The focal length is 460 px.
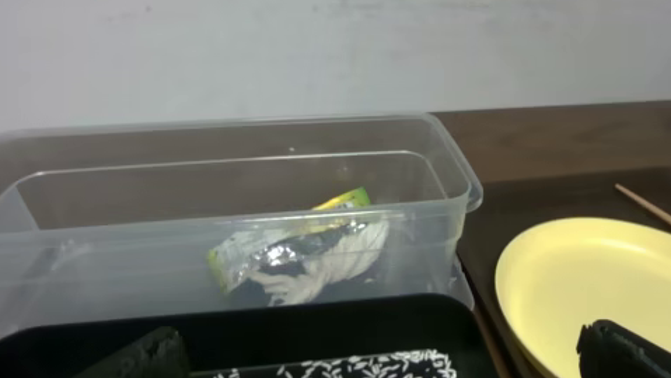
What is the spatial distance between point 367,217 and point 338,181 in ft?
0.43

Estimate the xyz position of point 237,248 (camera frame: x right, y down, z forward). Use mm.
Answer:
(-52, 32, 249)

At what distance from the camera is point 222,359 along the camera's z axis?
0.898ft

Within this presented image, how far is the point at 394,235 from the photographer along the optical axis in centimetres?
25.5

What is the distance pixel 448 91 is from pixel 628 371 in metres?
0.56

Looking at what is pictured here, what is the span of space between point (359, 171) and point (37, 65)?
0.42 metres

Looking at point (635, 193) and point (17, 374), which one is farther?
point (635, 193)

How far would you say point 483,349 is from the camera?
0.24 metres

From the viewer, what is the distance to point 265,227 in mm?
243

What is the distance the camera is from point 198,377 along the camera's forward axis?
0.900ft

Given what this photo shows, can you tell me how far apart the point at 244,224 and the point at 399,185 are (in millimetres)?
167

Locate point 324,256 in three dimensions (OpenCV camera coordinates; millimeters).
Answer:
(-6, 38, 259)

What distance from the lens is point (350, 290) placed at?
27.7cm

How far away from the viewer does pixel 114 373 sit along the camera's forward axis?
0.259 feet

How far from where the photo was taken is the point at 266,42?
551mm

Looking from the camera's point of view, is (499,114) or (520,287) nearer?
(520,287)

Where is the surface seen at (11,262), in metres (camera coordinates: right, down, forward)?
(-0.160, 0.036, 0.241)

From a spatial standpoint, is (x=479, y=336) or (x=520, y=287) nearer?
(x=479, y=336)

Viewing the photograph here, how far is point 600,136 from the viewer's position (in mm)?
537

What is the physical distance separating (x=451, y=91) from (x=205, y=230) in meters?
0.45

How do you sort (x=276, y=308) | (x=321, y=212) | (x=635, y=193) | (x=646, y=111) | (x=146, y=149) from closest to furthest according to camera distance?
(x=321, y=212)
(x=276, y=308)
(x=146, y=149)
(x=635, y=193)
(x=646, y=111)

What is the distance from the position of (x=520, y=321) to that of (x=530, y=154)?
0.876ft

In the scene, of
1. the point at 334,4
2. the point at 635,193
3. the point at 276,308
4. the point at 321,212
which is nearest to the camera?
the point at 321,212
